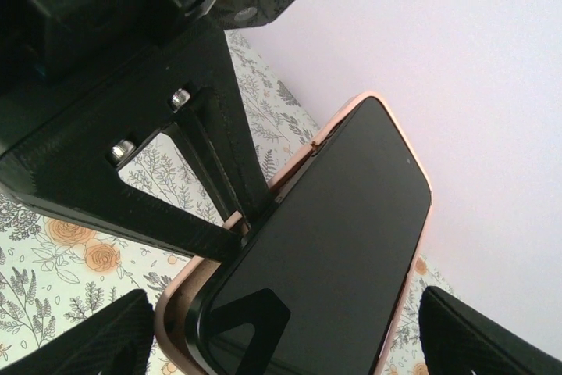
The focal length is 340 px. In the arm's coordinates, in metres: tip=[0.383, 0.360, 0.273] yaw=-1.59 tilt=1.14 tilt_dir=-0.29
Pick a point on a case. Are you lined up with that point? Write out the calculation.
Case: at (176, 312)
Spot straight below the gripper: (278, 315)
Gap right in the picture: about -0.028 m
Gap up in the picture: about -0.002 m
Picture right, in the arm's axes = (cos(yaw), sin(yaw)) = (cos(-1.59), sin(-1.59)) = (-0.019, -1.000)
Picture up, in the arm's axes = (-sin(yaw), cos(yaw)) = (1.000, -0.019)
Move = gap right * picture right + gap up * picture up = -0.028 * (-0.019, -1.000) + (-0.002) * (1.000, -0.019) = (-0.001, 0.028) m
Goal = tip + move = (0.383, 0.360) + (-0.001, 0.028) = (0.382, 0.388) m
Length of the move = sqrt((-0.001)^2 + 0.028^2) = 0.028 m
Lined up (within 0.02 m)? 0.028 >= 0.02, so no
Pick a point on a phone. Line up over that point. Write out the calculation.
Phone: at (340, 226)
Spot straight below the gripper: (278, 315)
Gap right in the picture: about 0.026 m
Gap up in the picture: about 0.037 m
Picture right, in the arm's axes = (cos(yaw), sin(yaw)) = (cos(-1.59), sin(-1.59)) = (-0.019, -1.000)
Picture up, in the arm's axes = (-sin(yaw), cos(yaw)) = (1.000, -0.019)
Move = gap right * picture right + gap up * picture up = 0.026 * (-0.019, -1.000) + 0.037 * (1.000, -0.019) = (0.037, -0.027) m
Goal = tip + move = (0.383, 0.360) + (0.037, -0.027) = (0.420, 0.333) m
Length of the move = sqrt(0.037^2 + (-0.027)^2) = 0.046 m
Already lined up (within 0.02 m)? 0.046 >= 0.02, so no
